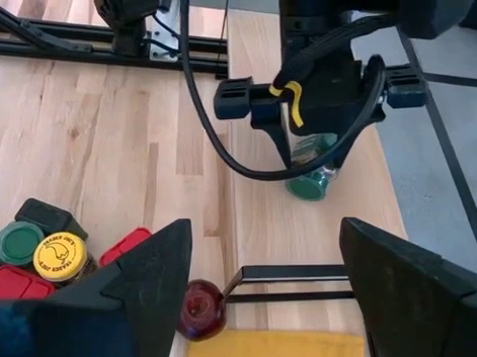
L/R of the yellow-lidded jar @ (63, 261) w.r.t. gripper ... Left
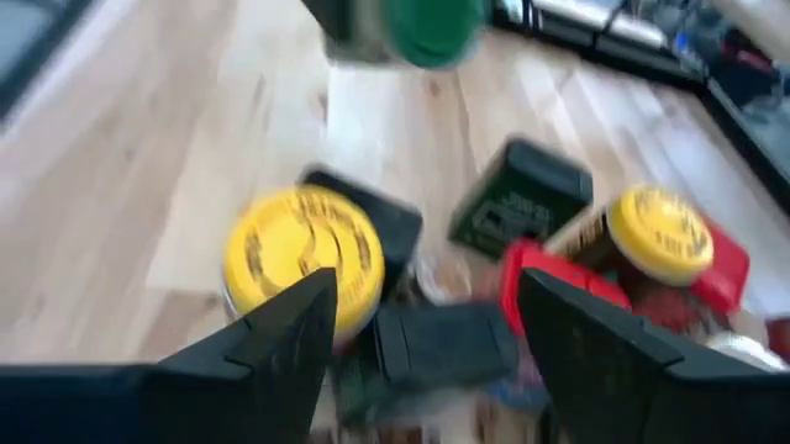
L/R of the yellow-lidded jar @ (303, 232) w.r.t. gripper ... Left
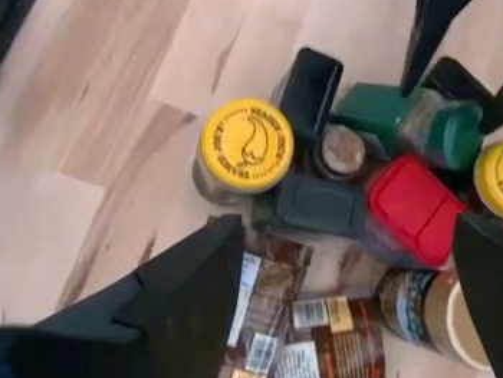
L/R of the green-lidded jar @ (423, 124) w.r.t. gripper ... Right
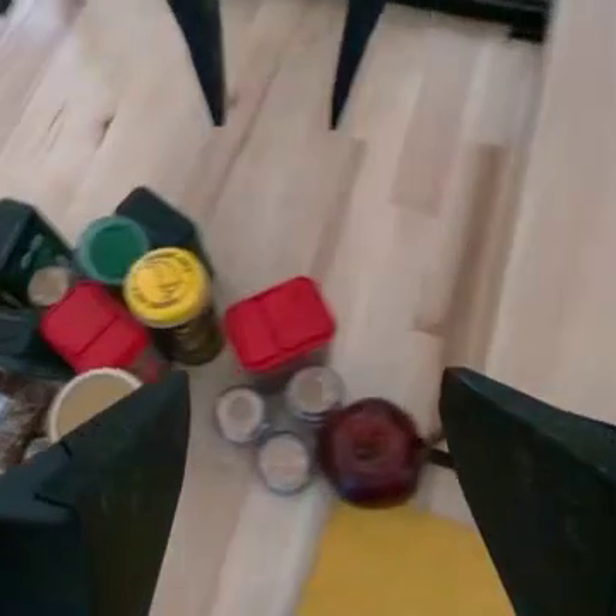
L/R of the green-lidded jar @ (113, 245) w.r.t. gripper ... Left
